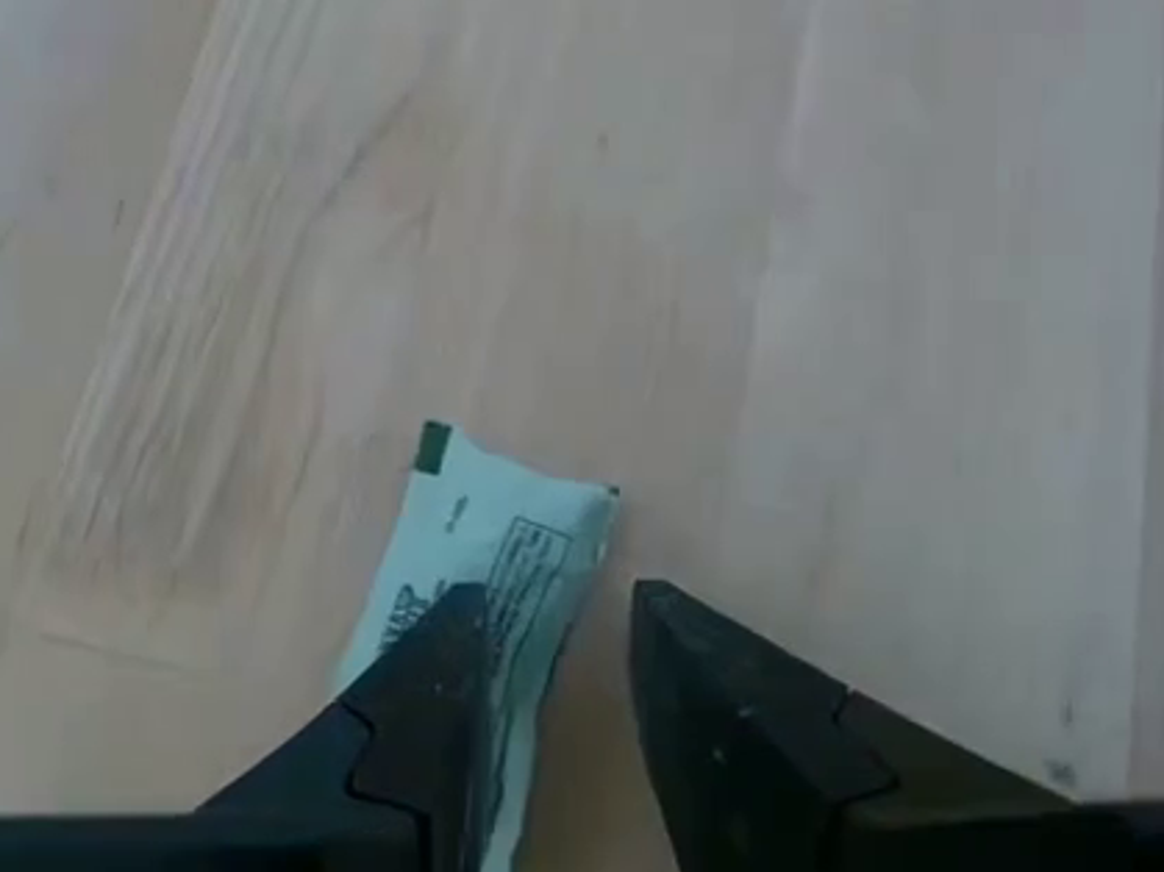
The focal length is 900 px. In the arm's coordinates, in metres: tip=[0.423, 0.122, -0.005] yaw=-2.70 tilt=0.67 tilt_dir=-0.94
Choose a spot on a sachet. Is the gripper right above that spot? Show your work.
Sachet: at (515, 537)
Spot straight below the gripper: (554, 608)
Offset right in the image ~ -0.004 m
Offset up in the image ~ 0.008 m
Image right, in the arm's axes = (cos(yaw), sin(yaw)) = (cos(-2.70), sin(-2.70)) = (-0.904, -0.427)
Image up, in the arm's axes = (-sin(yaw), cos(yaw)) = (0.427, -0.904)
Move = offset right * image right + offset up * image up = -0.004 * (-0.904, -0.427) + 0.008 * (0.427, -0.904) = (0.007, -0.006) m
Target = tip + move = (0.423, 0.122) + (0.007, -0.006) = (0.430, 0.116) m
Distance to move = sqrt(0.007**2 + (-0.006)**2) = 0.009 m
Lined up (within 0.02 m)? 0.009 < 0.02, so yes
